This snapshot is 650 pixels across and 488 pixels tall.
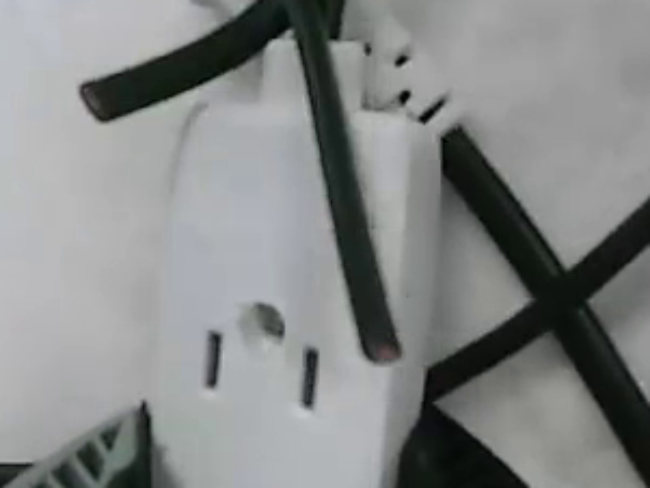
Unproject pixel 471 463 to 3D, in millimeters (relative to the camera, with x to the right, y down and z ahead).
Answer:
(17, 25, 116)

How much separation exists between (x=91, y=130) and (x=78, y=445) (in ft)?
0.138

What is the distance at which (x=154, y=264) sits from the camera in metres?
0.129

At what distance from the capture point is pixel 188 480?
11.4 centimetres

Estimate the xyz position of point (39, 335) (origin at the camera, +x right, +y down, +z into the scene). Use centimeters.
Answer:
(-4.0, 1.3, 13.5)

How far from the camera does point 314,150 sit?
0.108 meters

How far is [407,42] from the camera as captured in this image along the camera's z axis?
0.383ft

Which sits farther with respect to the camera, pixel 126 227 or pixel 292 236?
pixel 126 227

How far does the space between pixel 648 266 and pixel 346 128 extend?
0.038 meters

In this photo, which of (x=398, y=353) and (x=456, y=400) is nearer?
(x=398, y=353)

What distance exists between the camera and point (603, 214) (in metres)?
0.115

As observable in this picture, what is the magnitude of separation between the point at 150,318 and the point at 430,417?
3.9 cm

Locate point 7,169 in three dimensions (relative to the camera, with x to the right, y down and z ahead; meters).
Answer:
(-0.044, -0.010, 0.133)

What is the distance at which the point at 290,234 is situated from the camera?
0.109m

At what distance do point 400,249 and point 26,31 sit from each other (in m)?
0.061

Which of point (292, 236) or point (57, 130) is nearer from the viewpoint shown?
point (292, 236)

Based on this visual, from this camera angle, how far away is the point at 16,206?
133 millimetres

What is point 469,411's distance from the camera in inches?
4.77

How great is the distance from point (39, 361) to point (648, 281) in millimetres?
80

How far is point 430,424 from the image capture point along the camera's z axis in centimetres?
12.0
